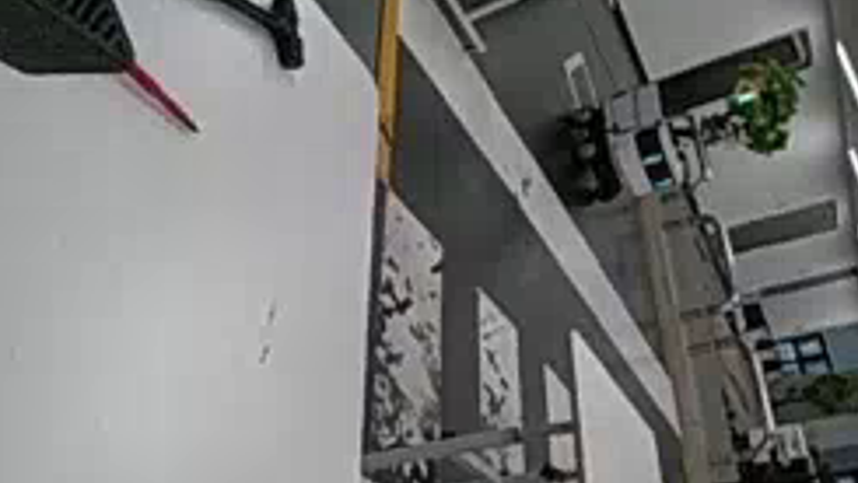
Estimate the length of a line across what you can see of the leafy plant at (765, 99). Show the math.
True size: about 85.7 cm
Endpoints: (753, 147), (775, 62)
Apparent size = sqrt((775 - 753)^2 + (147 - 62)^2) = 88 px
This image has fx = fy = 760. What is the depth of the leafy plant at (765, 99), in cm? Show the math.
Distance from the camera = focal length * true size / apparent size = 760 * 85.7 / 88 = 740.1 cm
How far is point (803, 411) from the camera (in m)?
12.383
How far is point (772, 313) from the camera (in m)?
12.660
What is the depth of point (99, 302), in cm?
46.3
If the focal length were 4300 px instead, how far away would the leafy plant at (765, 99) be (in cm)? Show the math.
Distance from the camera = focal length * true size / apparent size = 4300 * 85.7 / 88 = 4187.6 cm
